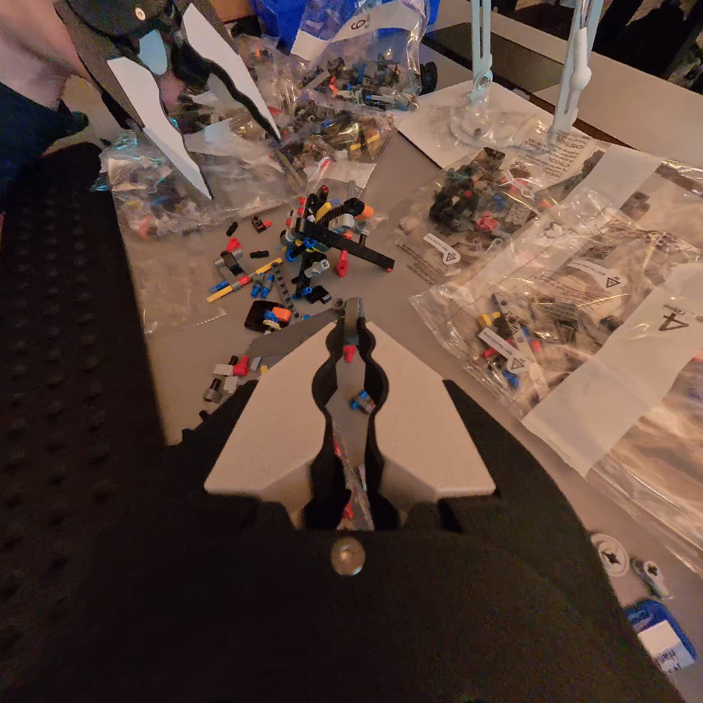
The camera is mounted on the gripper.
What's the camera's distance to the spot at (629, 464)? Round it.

6 inches

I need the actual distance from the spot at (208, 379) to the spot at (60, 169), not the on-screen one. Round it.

13 inches

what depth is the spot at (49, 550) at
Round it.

6 inches

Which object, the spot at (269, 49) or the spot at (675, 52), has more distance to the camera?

the spot at (675, 52)

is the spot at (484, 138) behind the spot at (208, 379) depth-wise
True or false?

true

